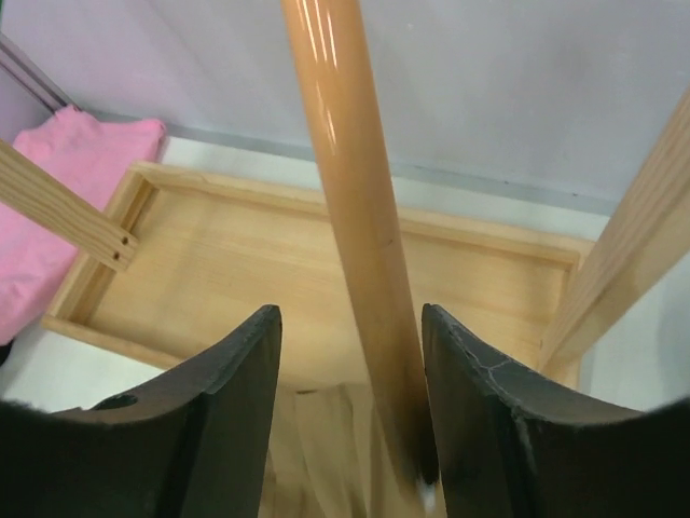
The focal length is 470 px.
1. Checking: how far is pixel (482, 48) from pixel (506, 54)? Report lengths in meters. Number only.
0.021
2. What is the depth value of pixel (368, 477)? Report lengths in meters. Number only.
0.395
3. how far between pixel (688, 336) and pixel (209, 70)
Report lengths in meters. Number only.
0.597
4. Distance from camera to pixel (482, 48): does it exceed 0.6 m? Reply YES or NO.
NO
5. how far is pixel (554, 303) from pixel (524, 412) in real life
Report lengths in meters. Number only.
0.450
6. What distance separates pixel (209, 70) from the camera? Report lengths in meters. Number only.
0.571
